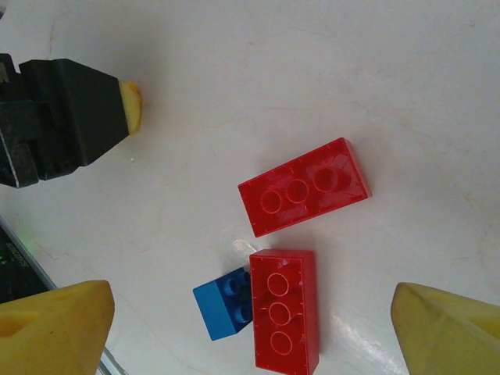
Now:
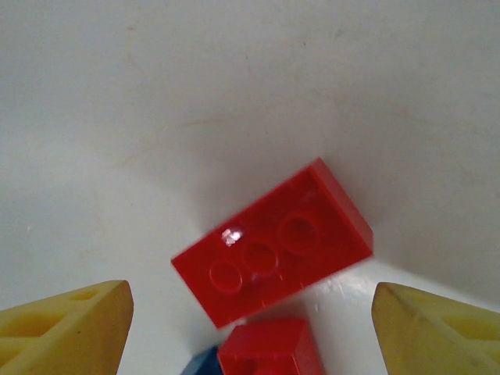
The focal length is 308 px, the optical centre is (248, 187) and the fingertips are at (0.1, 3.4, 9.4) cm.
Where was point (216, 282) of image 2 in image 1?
[263, 205]
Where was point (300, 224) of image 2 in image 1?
[327, 173]
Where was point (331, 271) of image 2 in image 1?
[340, 205]
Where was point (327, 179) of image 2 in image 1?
[351, 151]
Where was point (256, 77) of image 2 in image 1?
[322, 87]
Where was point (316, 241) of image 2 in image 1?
[334, 185]
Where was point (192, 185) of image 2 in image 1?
[261, 147]
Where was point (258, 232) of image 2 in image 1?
[300, 175]
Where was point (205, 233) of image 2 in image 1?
[265, 171]
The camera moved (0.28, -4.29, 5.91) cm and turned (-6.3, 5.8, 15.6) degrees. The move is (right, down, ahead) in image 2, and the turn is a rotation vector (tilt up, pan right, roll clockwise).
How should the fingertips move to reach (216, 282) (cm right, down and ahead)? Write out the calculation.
In image 1: (263, 205)
Lens distortion: small
Without the rotation = (263, 205) rotated by (6.3, -5.8, -15.6) degrees = (232, 171)
Disparity in y = 171 − 282 = -111 px
Pixels from centre = 171 − 187 = -16 px
Depth = (focal length × move down − pixels from centre × move ahead) ÷ disparity = (308 × (-4.29) − (-16) × 5.91) ÷ (-111) = (-1321.32 − (-94.56)) ÷ (-111) = -1226.76 ÷ (-111) = 11.1 cm
Right of the camera = (x − centre x) × depth ÷ focal length = (216 − 248) × 11.1 ÷ 308 = -1.2 cm
Down from the camera = (y − centre y) × depth ÷ focal length = (282 − 187) × 11.1 ÷ 308 = 3.4 cm
From the fingertips = (right, down, depth) − fingertips = (-1.2, 3.4, 11.1) − (0.1, 3.4, 9.4) = (-1.3, 0.0, 1.7) cm
Would closing now pinch that exact spot? maybe
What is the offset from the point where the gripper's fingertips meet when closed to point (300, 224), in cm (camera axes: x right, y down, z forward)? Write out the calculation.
In image 1: (327, 173)
Lens distortion: small
Without the rotation = (327, 173) rotated by (6.3, -5.8, -15.6) degrees = (285, 123)
Disparity in y = 123 − 224 = -101 px
Pixels from centre = 123 − 187 = -64 px
Depth = (focal length × move down − pixels from centre × move ahead) ÷ disparity = (308 × (-4.29) − (-64) × 5.91) ÷ (-101) = (-1321.32 − (-378.24)) ÷ (-101) = -943.08 ÷ (-101) = 9.3 cm
Right of the camera = (x − centre x) × depth ÷ focal length = (300 − 248) × 9.3 ÷ 308 = 1.6 cm
Down from the camera = (y − centre y) × depth ÷ focal length = (224 − 187) × 9.3 ÷ 308 = 1.1 cm
From the fingertips = (right, down, depth) − fingertips = (1.6, 1.1, 9.3) − (0.1, 3.4, 9.4) = (1.5, -2.3, -0.1) cm
Would closing now pinch that exact spot? no
